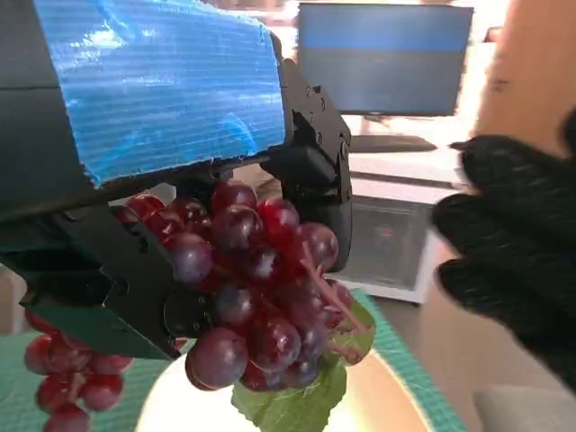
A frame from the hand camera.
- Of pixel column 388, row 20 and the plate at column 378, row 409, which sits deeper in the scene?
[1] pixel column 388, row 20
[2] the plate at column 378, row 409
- 1
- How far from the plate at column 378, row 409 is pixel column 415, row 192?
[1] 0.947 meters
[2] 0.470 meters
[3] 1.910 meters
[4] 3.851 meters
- 1
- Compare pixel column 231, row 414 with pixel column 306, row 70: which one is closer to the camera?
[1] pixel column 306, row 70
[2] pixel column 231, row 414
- 2
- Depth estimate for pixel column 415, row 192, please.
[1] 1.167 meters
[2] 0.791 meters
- 1
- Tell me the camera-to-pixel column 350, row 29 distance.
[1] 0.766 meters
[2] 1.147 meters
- 2
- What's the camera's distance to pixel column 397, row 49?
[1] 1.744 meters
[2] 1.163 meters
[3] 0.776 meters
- 2
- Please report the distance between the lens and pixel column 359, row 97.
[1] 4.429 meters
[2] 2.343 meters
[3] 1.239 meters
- 3
